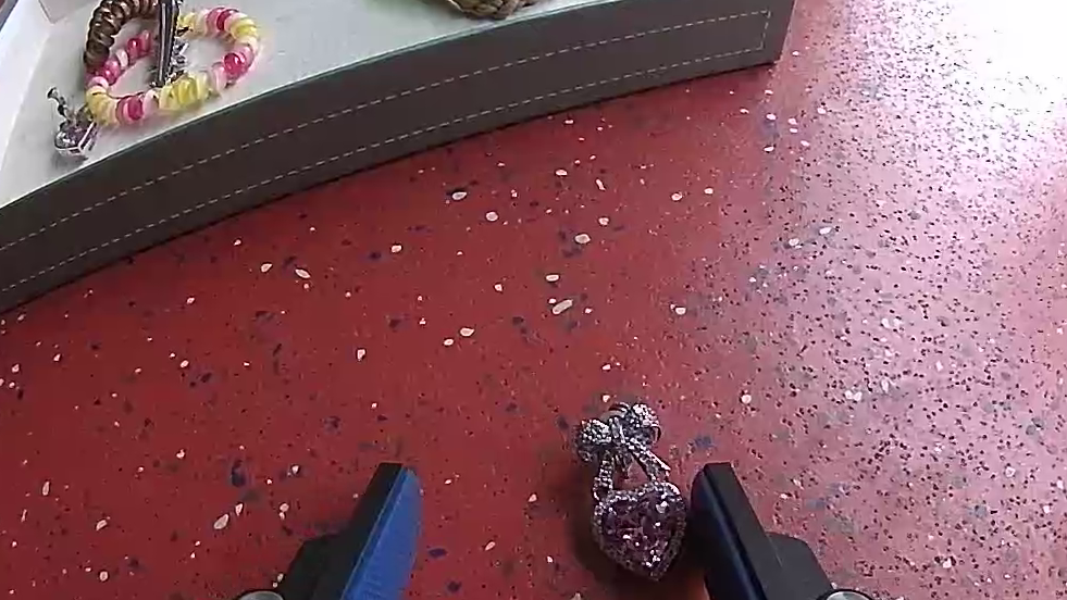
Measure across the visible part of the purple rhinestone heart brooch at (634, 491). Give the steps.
Physical span ~ 1.6 cm
Edge pixels: (591, 500), (675, 484)
Apparent span = sqrt((675 - 591)**2 + (500 - 484)**2) = 86 px
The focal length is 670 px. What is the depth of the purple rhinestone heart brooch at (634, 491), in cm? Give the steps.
Distance = focal length * physical span / apparent span = 670 * 1.6 / 86 = 12.5 cm
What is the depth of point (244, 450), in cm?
13.3
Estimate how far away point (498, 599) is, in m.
0.116
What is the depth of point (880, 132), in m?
0.188
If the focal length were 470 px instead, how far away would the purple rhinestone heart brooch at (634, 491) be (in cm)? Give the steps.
Distance = focal length * physical span / apparent span = 470 * 1.6 / 86 = 8.7 cm
